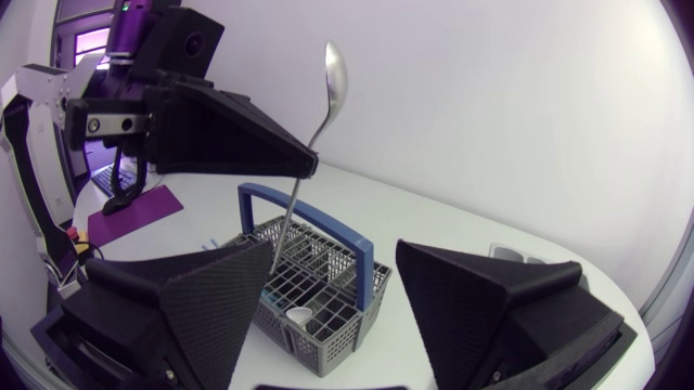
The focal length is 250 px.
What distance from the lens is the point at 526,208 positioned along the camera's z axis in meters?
0.566

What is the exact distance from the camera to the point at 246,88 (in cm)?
117.9

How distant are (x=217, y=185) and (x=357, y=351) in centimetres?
69.4

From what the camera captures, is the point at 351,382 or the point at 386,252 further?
the point at 386,252

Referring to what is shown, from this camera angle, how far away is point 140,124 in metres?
0.093

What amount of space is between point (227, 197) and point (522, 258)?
802 millimetres

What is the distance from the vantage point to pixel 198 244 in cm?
50.2

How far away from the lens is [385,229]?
1.956 feet

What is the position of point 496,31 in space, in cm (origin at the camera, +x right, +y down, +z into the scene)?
(42.3, -40.2, 46.2)

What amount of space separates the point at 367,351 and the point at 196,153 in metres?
0.346

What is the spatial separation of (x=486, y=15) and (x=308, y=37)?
0.646m

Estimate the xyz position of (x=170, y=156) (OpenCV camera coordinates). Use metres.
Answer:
(-0.085, -0.013, 0.105)

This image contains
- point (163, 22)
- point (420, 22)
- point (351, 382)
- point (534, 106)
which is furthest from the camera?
point (420, 22)

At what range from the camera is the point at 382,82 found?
733mm

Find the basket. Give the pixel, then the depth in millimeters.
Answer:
(315, 295), 282 millimeters

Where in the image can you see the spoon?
(333, 75)

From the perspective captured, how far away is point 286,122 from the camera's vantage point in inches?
41.92

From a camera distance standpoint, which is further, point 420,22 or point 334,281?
point 420,22

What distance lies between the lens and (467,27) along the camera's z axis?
506 millimetres

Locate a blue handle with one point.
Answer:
[298, 211]
